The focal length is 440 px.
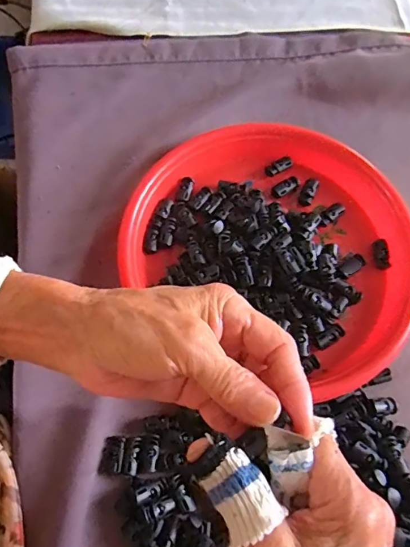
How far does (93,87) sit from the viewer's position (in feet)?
1.52

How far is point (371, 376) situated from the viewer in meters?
0.34

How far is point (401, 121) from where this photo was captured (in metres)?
0.46

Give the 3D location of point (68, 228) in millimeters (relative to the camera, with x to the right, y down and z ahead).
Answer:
(-125, -41, 403)

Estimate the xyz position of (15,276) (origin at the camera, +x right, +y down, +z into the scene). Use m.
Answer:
(-0.100, 0.002, 0.232)

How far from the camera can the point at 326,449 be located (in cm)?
19.7

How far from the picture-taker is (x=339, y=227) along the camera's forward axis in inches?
16.46

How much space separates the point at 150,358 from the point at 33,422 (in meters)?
0.20

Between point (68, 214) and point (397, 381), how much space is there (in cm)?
32.5

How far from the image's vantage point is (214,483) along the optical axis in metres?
0.19

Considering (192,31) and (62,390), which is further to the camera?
(192,31)

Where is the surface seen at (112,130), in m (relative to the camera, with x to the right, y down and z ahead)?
(-0.092, -0.143, 0.441)

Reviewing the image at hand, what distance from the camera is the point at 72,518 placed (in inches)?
12.12

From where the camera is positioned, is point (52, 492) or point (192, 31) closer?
point (52, 492)

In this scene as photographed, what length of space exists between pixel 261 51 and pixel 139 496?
0.46 m

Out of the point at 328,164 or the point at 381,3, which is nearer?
the point at 328,164

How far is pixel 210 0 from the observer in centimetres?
53.0

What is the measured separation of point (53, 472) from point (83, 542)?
0.05 metres

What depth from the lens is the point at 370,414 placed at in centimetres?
34.6

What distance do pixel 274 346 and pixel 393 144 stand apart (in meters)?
0.33

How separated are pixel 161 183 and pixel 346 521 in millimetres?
313

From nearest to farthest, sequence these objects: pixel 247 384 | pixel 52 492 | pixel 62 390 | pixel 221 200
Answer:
pixel 247 384 < pixel 52 492 < pixel 62 390 < pixel 221 200

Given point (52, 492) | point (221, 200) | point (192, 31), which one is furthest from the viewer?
point (192, 31)
